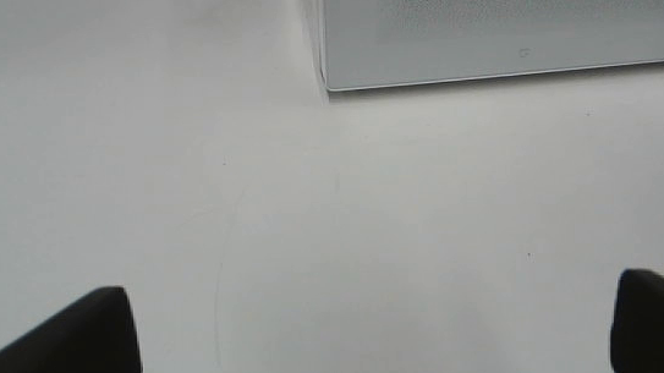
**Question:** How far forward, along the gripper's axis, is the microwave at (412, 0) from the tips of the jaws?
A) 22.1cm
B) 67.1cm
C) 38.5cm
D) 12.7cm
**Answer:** C) 38.5cm

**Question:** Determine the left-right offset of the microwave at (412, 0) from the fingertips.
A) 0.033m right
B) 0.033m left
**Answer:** A) 0.033m right

